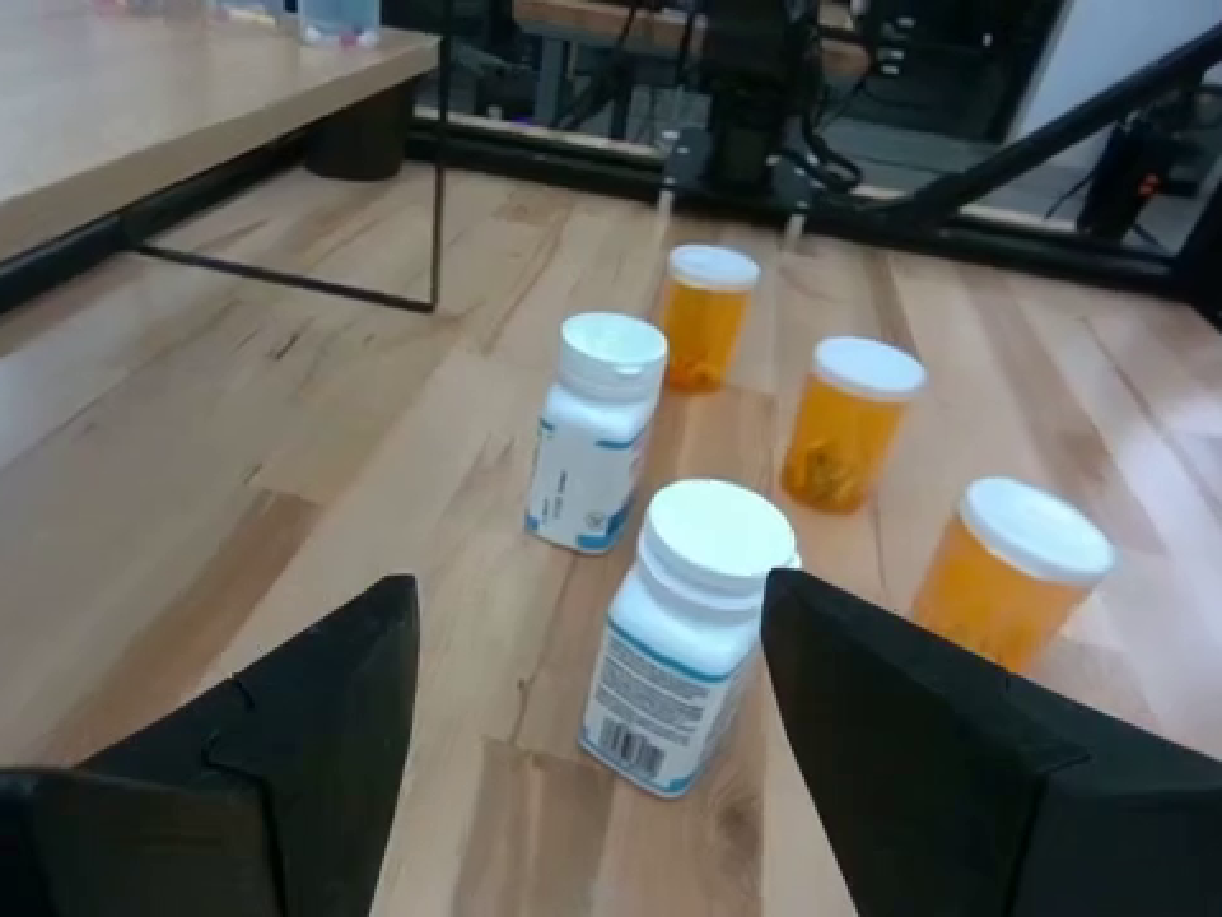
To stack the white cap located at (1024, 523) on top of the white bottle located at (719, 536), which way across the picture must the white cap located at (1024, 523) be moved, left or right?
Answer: left
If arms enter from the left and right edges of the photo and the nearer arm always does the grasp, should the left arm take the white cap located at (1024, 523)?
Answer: no
